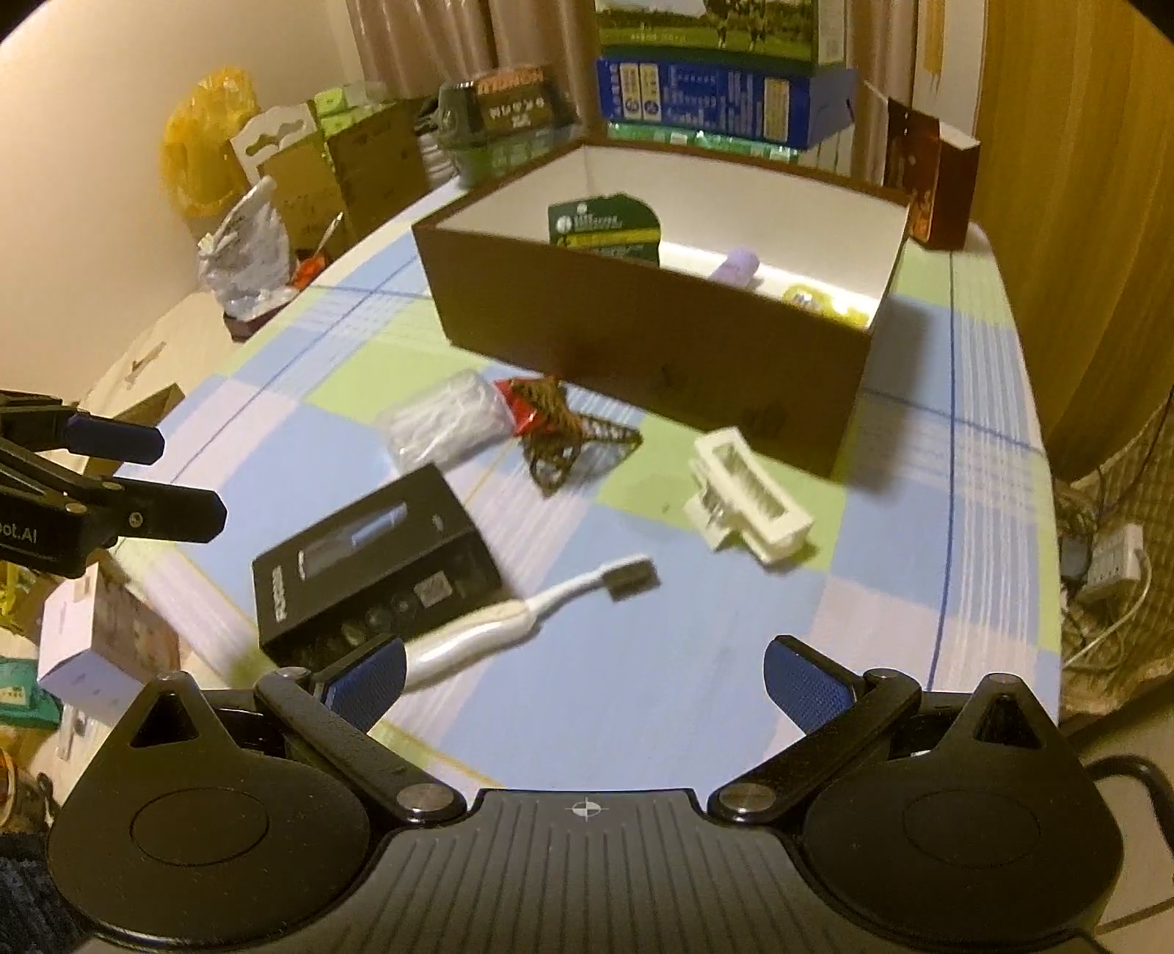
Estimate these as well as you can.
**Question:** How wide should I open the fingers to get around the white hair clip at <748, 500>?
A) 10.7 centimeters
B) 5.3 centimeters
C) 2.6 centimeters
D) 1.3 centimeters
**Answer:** B)

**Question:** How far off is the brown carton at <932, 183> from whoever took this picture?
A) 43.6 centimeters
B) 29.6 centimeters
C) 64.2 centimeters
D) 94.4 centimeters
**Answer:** A)

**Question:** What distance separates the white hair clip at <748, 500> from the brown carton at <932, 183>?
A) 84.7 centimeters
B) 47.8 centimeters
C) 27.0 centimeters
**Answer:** B)

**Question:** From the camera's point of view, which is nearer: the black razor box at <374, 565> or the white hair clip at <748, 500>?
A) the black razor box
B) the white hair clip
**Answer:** A)

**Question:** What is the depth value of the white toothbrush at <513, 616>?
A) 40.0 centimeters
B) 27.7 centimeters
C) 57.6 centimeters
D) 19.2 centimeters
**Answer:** B)

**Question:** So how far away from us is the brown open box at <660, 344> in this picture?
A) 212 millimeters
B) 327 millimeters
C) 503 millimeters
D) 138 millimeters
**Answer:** B)

